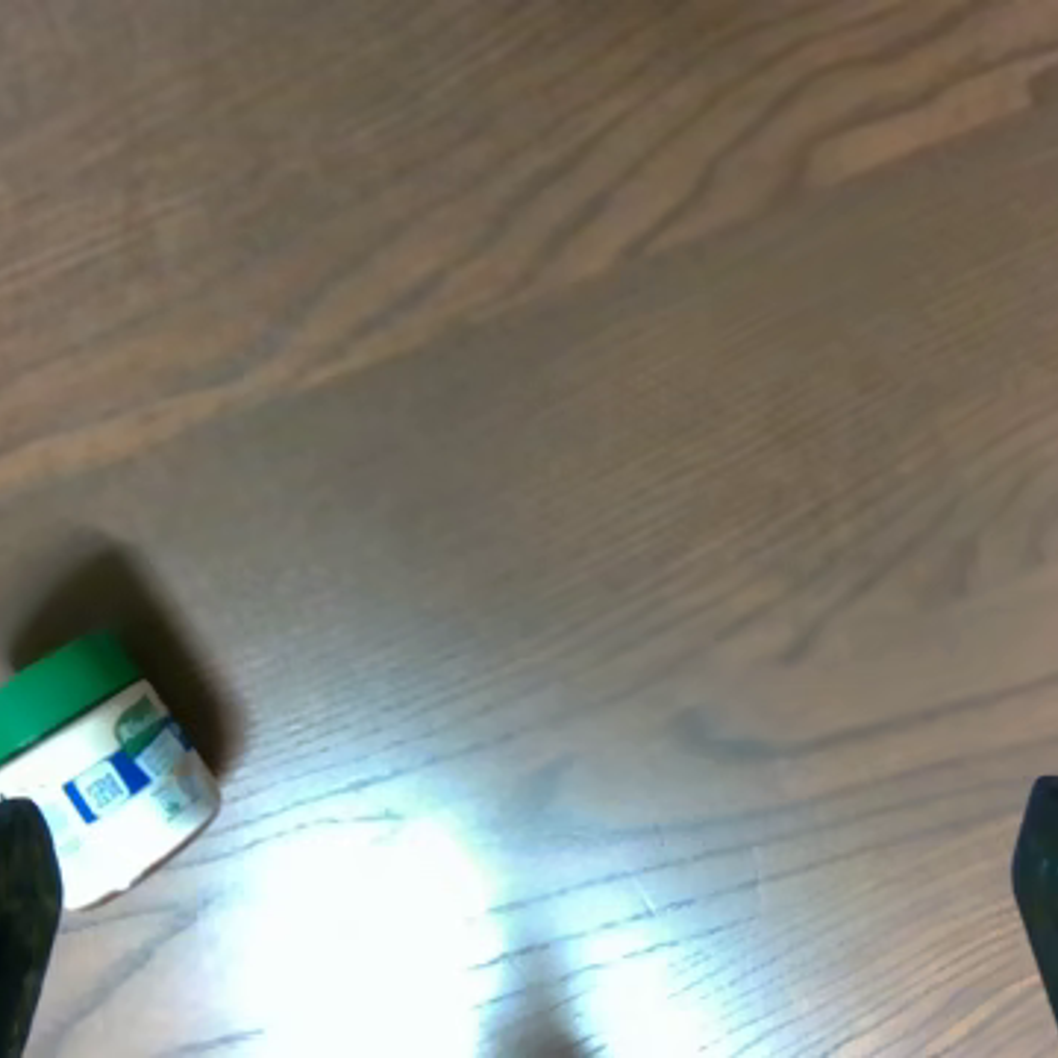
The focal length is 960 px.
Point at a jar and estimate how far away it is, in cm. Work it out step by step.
Location: (72, 739)
Edge pixels: (20, 672), (155, 865)
Apparent span = sqrt((155 - 20)^2 + (865 - 672)^2) = 236 px
Actual span: about 8.1 cm
Distance = focal length * actual span / apparent span = 960 * 8.1 / 236 = 32.9 cm
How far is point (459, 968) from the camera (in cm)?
40.4
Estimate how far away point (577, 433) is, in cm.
39.0
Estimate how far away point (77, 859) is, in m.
0.32
